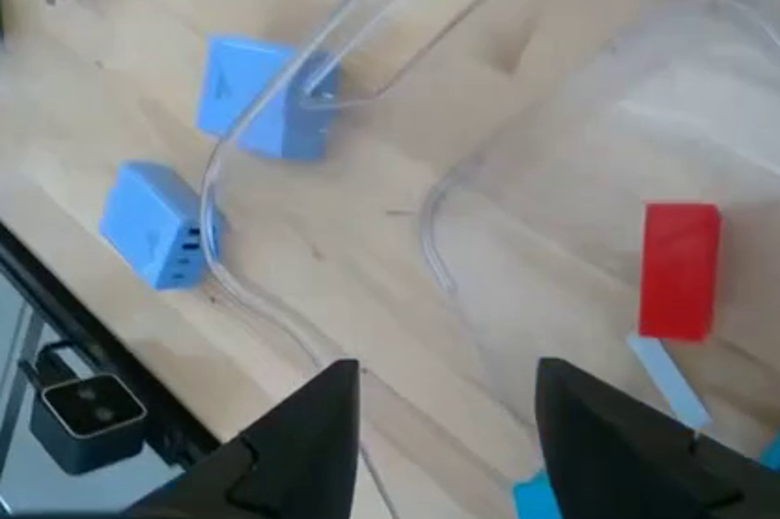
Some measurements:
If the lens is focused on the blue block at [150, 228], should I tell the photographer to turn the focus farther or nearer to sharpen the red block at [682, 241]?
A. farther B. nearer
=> B
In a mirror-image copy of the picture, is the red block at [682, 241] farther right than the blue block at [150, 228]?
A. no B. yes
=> A
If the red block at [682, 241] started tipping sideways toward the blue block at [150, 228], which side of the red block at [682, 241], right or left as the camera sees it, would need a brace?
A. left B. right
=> A
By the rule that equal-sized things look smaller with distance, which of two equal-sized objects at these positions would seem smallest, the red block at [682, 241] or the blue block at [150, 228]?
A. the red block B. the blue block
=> B
